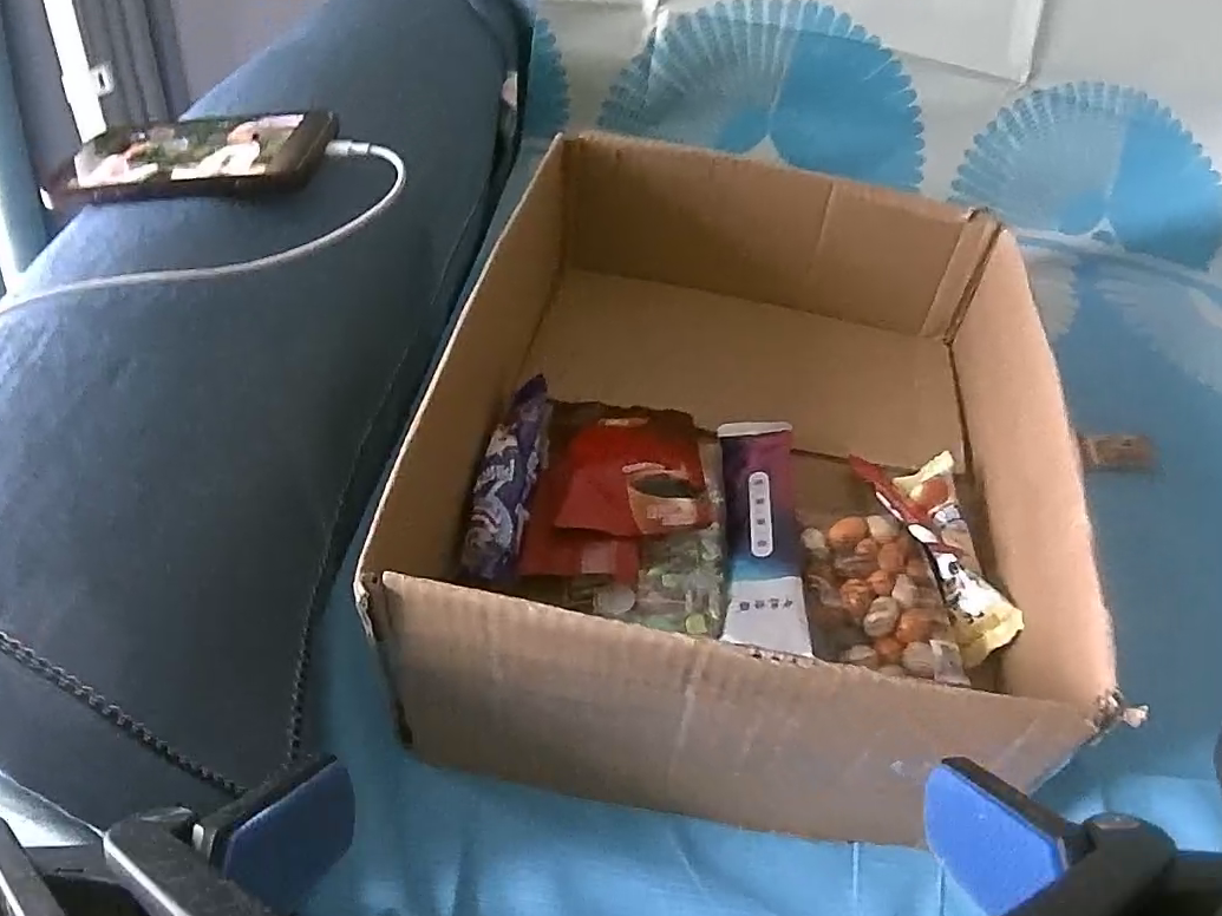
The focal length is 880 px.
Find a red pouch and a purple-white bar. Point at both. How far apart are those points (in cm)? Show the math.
Red pouch: pixel (622, 496), depth: about 41.9 cm
Purple-white bar: pixel (760, 543), depth: about 41.0 cm
Offset across the image: about 6.9 cm
Depth offset = 41.9 - 41.0 = 0.9 cm
Total distance = sqrt(offset across the image^2 + depth offset^2) = sqrt(6.9^2 + 0.9^2) = 7.0 cm
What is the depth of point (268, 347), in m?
0.35
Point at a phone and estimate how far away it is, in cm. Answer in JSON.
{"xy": [197, 156], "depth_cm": 38.3}
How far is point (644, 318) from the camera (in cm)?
54.2
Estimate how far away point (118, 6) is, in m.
0.70
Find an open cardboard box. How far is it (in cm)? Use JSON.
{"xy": [670, 708], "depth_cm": 31.9}
